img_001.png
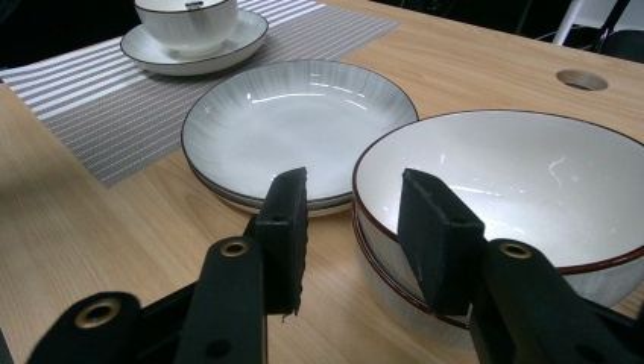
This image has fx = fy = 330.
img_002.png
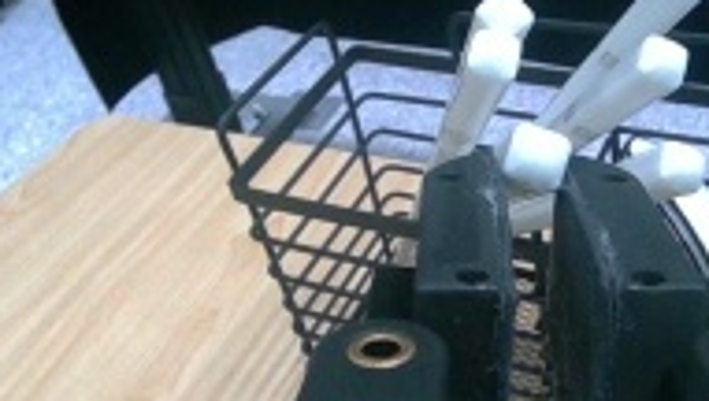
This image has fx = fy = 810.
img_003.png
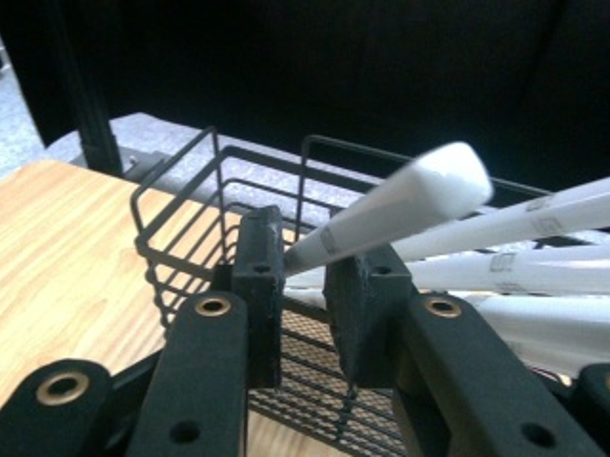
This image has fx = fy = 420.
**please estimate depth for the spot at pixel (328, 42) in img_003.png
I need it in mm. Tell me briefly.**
Approximately 1042 millimetres.

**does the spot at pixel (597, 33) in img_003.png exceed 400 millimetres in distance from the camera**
Yes

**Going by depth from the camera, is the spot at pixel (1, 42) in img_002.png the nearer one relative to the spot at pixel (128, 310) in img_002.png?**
No

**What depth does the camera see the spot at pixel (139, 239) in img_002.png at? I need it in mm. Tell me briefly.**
Roughly 453 millimetres from the viewpoint.

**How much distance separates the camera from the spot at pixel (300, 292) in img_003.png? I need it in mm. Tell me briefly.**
141 millimetres or so.

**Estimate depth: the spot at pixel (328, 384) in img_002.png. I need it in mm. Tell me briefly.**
The spot at pixel (328, 384) in img_002.png sits about 69 millimetres away.

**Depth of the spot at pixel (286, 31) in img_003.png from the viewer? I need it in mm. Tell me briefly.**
The spot at pixel (286, 31) in img_003.png sits about 1058 millimetres away.

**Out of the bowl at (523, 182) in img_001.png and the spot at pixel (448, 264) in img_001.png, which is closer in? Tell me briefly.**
The spot at pixel (448, 264) in img_001.png is closest.

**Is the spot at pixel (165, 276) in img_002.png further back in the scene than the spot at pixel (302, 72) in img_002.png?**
No

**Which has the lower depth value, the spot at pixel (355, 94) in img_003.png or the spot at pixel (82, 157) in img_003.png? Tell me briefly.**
Pretty sure it's the spot at pixel (355, 94) in img_003.png.

